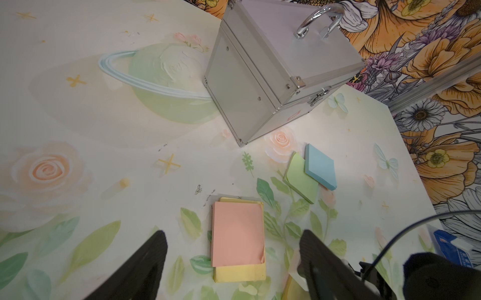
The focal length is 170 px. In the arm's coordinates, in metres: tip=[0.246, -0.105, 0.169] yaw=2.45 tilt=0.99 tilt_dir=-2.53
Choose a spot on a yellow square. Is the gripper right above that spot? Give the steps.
Yellow square: at (239, 273)
Going straight down, the gripper lands at: (190, 237)
Error right in the picture ≈ 0.070 m
Error up in the picture ≈ -0.041 m
Picture right, in the arm's axes = (cos(yaw), sin(yaw)) = (cos(2.45), sin(2.45)) = (-0.770, 0.638)
Picture up, in the arm's axes = (-sin(yaw), cos(yaw)) = (-0.638, -0.770)
Move = error right × picture right + error up × picture up = 0.070 × (-0.770, 0.638) + (-0.041) × (-0.638, -0.770) = (-0.028, 0.076) m
New position = tip + move = (0.246, -0.105) + (-0.028, 0.076) = (0.218, -0.029) m
Distance to move = √((-0.028)² + 0.076²) = 0.081 m
Lined up (within 0.02 m)? 0.081 ≥ 0.02, so no
